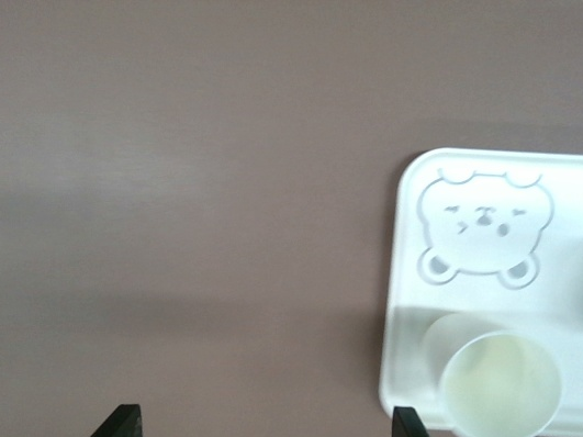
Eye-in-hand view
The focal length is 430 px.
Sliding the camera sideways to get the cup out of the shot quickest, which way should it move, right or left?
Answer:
Left.
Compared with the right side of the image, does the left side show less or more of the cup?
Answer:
Less.
